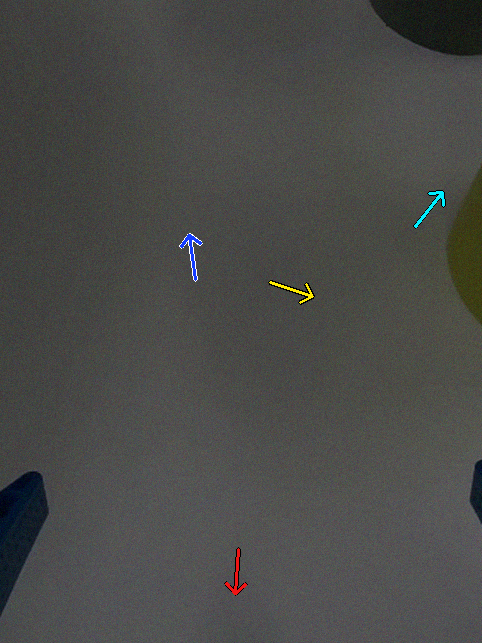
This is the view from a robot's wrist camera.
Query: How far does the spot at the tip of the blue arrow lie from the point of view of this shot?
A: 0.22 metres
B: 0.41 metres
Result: B
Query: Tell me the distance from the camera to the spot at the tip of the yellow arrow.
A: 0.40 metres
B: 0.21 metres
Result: A
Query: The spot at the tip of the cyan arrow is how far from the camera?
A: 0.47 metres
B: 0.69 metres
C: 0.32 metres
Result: A
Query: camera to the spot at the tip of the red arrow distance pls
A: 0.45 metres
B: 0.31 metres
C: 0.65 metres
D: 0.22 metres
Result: B
